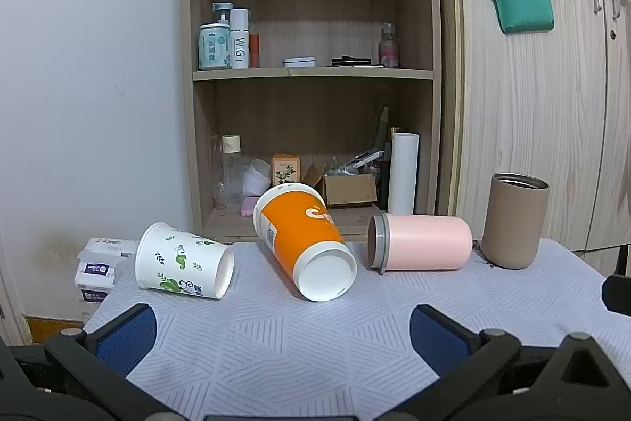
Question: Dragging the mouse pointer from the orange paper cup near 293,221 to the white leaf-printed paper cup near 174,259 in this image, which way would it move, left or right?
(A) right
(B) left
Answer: (B)

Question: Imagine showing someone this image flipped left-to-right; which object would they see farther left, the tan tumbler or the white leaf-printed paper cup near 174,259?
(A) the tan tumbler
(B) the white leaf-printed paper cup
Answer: (A)

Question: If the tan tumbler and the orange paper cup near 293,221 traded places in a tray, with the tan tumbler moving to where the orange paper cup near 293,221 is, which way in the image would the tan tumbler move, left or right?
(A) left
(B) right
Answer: (A)

